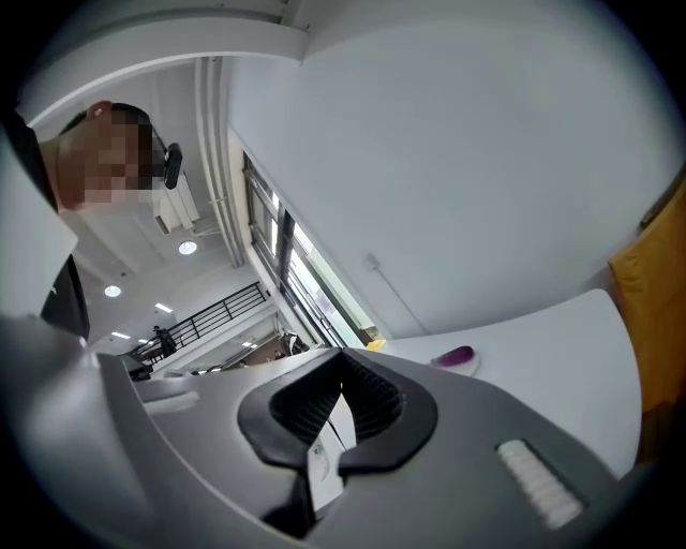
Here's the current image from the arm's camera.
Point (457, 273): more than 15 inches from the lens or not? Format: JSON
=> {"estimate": true}
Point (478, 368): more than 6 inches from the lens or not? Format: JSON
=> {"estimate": true}
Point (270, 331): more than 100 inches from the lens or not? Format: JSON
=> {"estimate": true}
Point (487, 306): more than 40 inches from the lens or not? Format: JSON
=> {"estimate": false}
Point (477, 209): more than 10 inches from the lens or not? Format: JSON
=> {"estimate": true}
